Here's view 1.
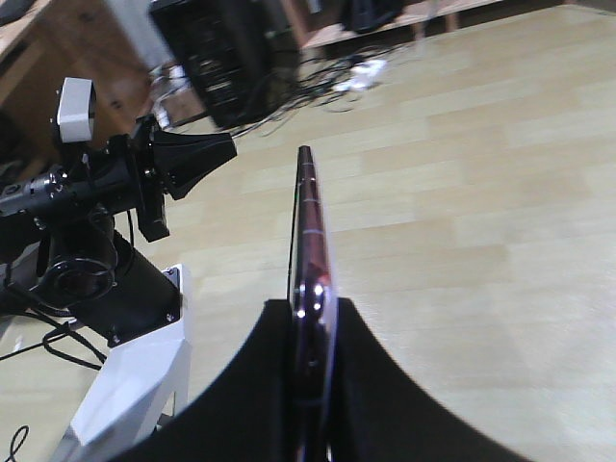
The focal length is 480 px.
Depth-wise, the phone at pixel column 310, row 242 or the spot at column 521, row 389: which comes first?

the phone at pixel column 310, row 242

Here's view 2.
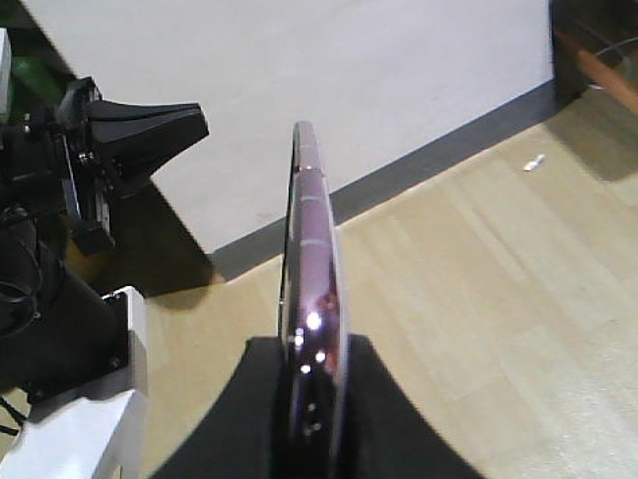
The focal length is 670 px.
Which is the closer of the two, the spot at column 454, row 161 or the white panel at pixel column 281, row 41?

the white panel at pixel column 281, row 41

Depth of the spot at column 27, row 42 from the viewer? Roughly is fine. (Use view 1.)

1.7 m

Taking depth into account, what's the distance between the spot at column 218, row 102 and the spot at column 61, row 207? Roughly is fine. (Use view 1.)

1.7 m

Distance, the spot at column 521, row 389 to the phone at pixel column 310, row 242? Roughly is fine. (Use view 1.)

1.2 m

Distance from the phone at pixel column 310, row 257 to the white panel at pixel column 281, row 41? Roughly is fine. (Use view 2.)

1.0 m

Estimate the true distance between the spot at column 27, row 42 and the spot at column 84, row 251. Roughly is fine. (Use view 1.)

1.7 m

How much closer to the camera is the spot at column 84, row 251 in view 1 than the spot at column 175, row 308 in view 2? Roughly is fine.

1.0 m

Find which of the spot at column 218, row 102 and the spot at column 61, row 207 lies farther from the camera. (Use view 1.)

the spot at column 218, row 102

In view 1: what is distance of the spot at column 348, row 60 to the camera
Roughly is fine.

2.1 m

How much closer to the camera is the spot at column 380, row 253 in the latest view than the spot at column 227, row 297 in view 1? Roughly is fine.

0.2 m

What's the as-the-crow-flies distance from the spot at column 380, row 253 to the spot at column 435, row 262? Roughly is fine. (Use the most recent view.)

0.1 m

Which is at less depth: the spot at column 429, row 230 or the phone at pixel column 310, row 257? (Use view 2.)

the phone at pixel column 310, row 257

